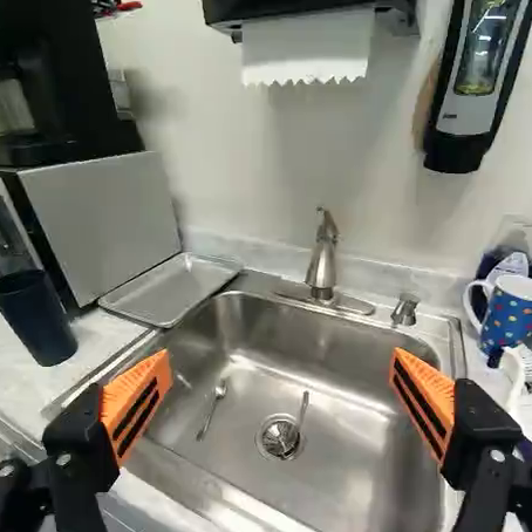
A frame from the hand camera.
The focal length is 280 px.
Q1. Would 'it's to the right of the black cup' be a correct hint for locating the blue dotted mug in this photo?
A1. yes

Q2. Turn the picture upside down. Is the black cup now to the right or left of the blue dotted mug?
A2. right

